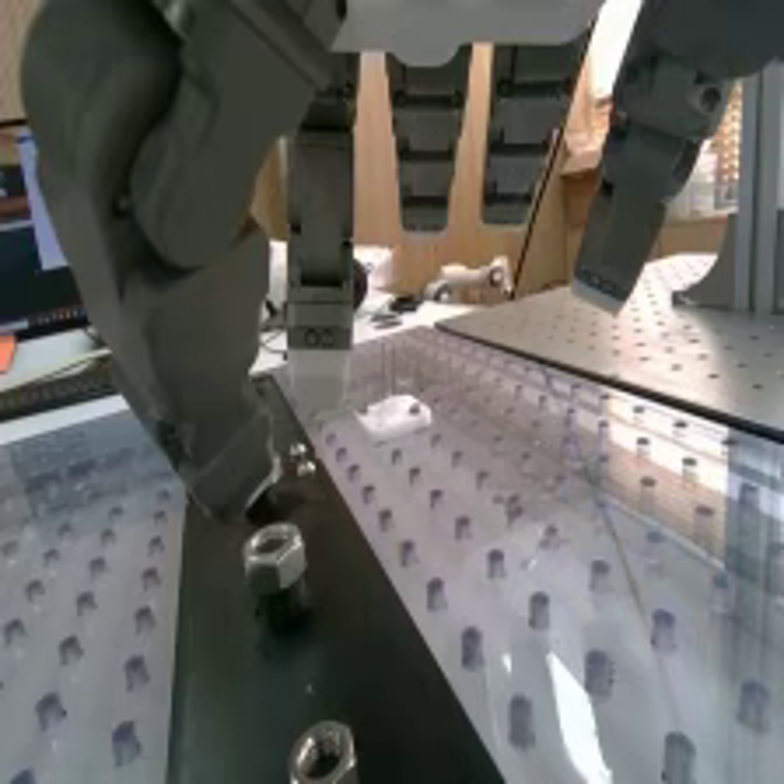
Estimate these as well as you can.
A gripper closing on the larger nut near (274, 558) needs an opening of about 0.7 inches.
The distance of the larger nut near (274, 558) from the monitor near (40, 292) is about 42.5 inches.
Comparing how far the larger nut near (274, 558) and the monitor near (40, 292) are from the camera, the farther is the monitor.
